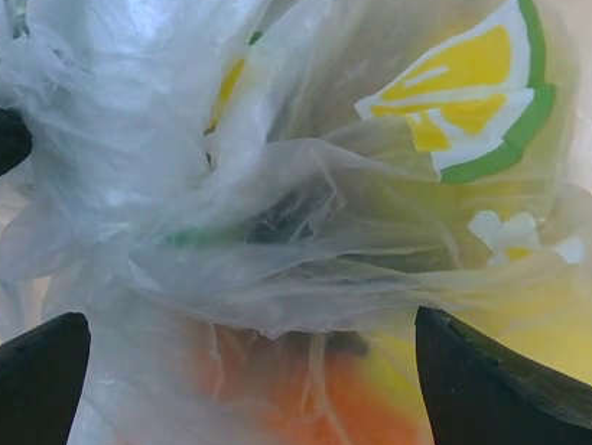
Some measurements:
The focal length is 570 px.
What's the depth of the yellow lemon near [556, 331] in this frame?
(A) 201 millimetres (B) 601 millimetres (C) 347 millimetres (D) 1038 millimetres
(A)
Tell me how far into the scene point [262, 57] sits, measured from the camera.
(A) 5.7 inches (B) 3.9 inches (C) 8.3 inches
(A)
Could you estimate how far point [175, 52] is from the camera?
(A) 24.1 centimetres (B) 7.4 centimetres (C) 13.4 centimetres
(C)
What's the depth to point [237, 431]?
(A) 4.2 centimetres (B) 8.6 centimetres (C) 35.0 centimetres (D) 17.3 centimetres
(D)
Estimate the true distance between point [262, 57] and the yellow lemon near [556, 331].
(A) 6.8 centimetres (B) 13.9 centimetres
(B)
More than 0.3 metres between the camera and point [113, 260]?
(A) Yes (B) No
(B)
